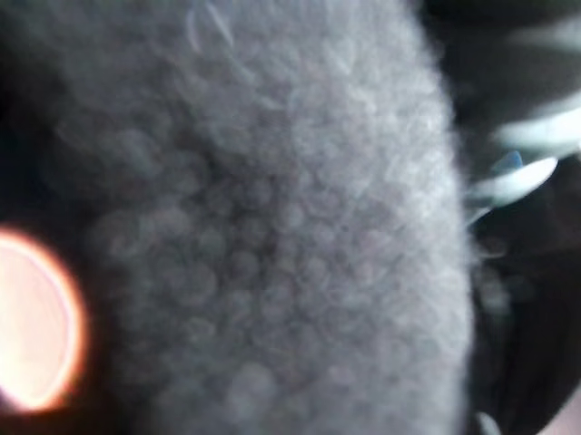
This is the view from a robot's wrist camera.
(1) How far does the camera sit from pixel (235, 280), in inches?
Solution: 2.7 in.
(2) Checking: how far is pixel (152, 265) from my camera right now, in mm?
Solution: 66 mm.
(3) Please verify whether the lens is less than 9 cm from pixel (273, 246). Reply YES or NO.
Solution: YES.
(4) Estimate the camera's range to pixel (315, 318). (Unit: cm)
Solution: 6.9 cm.
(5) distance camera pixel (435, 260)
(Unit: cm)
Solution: 8.1 cm.
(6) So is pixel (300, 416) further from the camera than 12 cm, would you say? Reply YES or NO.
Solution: NO.
